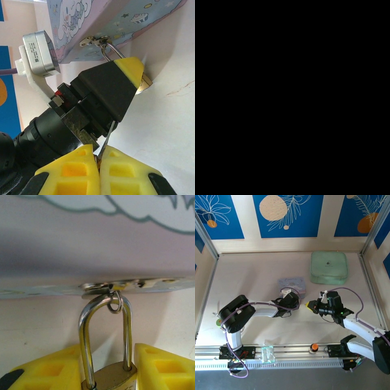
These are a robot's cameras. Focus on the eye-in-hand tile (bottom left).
[request] Are my finger tips less than 1.4in off from the padlock near (109, 380)? (yes/no)
[reply] yes
